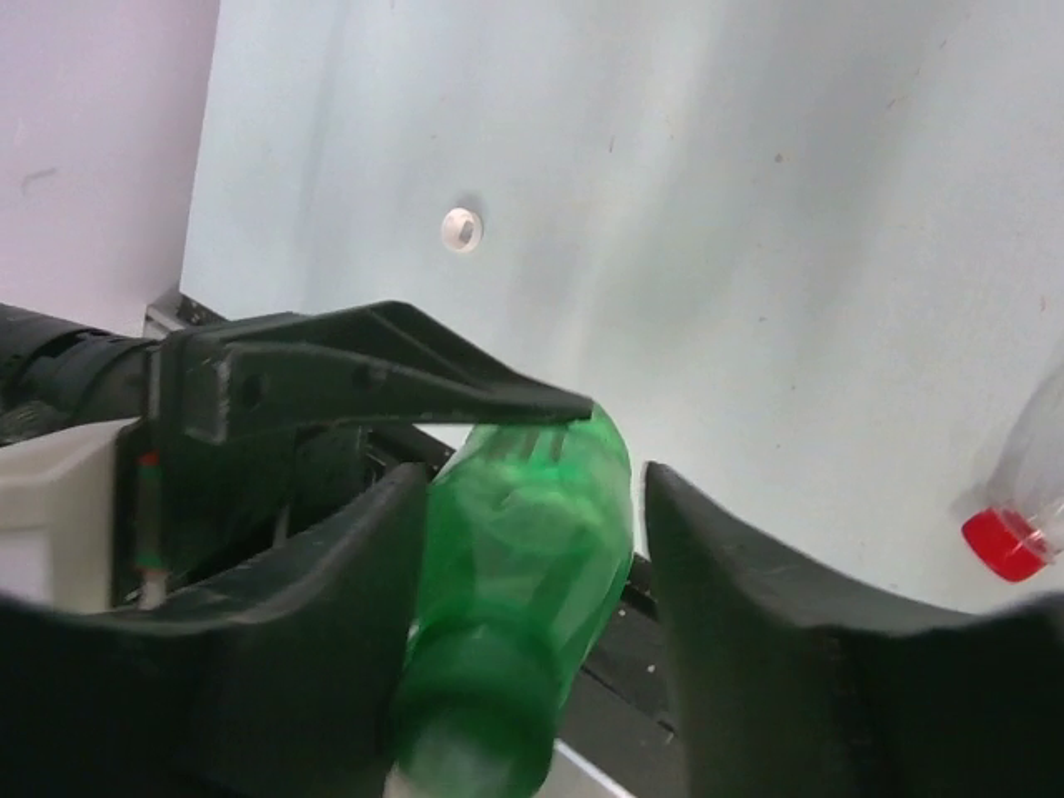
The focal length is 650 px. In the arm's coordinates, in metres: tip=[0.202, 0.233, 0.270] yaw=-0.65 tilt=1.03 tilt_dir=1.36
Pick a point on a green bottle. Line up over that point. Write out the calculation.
Green bottle: at (529, 506)
Spot straight below the gripper: (552, 473)
Error right in the picture ~ 0.001 m
Error up in the picture ~ -0.006 m
Picture right, in the arm's axes = (cos(yaw), sin(yaw)) = (cos(-0.65), sin(-0.65)) = (0.796, -0.605)
Picture up, in the arm's axes = (-sin(yaw), cos(yaw)) = (0.605, 0.796)
Move = error right * picture right + error up * picture up = 0.001 * (0.796, -0.605) + (-0.006) * (0.605, 0.796) = (-0.003, -0.005) m
New position = tip + move = (0.202, 0.233) + (-0.003, -0.005) = (0.199, 0.228) m
Length of the move = sqrt((-0.003)**2 + (-0.005)**2) = 0.006 m
Lined up already (within 0.02 m)? 0.006 < 0.02, so yes
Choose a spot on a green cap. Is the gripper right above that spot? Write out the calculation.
Green cap: at (474, 707)
Spot straight below the gripper: (552, 473)
Error right in the picture ~ 0.019 m (as if seen from straight overhead; perspective puts the point's pixel left of the landing spot)
Error up in the picture ~ -0.032 m
Picture right, in the arm's axes = (cos(yaw), sin(yaw)) = (cos(-0.65), sin(-0.65)) = (0.796, -0.605)
Picture up, in the arm's axes = (-sin(yaw), cos(yaw)) = (0.605, 0.796)
Move = error right * picture right + error up * picture up = 0.019 * (0.796, -0.605) + (-0.032) * (0.605, 0.796) = (-0.004, -0.037) m
New position = tip + move = (0.202, 0.233) + (-0.004, -0.037) = (0.198, 0.196) m
Length of the move = sqrt((-0.004)**2 + (-0.037)**2) = 0.037 m
Lined up (within 0.02 m)? 0.037 >= 0.02, so no
